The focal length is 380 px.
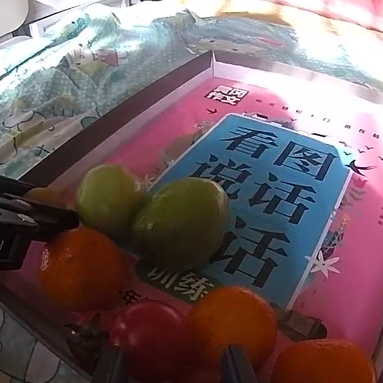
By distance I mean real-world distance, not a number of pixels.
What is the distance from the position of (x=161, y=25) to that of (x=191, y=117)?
0.25 meters

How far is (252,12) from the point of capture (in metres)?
0.67

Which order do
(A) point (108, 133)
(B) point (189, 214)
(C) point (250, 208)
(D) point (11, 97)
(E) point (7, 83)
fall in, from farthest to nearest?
1. (E) point (7, 83)
2. (D) point (11, 97)
3. (A) point (108, 133)
4. (C) point (250, 208)
5. (B) point (189, 214)

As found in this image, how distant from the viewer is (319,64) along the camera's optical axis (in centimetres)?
43.6

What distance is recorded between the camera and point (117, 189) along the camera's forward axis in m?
0.19

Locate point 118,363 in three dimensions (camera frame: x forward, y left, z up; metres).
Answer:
(0.095, 0.021, -0.048)

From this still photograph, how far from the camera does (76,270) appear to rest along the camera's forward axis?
0.513ft

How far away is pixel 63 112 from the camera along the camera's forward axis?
0.35 m

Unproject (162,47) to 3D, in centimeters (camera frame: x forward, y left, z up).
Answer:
(43.9, 3.4, 18.0)

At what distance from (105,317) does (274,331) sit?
0.07 m

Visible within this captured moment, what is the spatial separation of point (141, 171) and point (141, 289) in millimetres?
97

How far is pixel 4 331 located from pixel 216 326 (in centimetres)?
12.3

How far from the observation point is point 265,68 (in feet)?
1.12

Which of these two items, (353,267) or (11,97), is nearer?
(353,267)

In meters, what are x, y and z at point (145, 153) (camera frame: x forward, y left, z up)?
(0.274, 0.033, 0.028)

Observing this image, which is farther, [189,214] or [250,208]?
[250,208]

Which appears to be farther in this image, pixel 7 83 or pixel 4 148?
pixel 7 83

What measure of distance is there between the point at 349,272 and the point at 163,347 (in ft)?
0.38

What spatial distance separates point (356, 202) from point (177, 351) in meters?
0.16

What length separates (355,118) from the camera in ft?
0.99

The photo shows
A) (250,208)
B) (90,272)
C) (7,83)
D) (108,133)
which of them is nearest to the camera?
(90,272)

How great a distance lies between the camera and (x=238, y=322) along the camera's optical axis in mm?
137

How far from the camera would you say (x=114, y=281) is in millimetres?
163
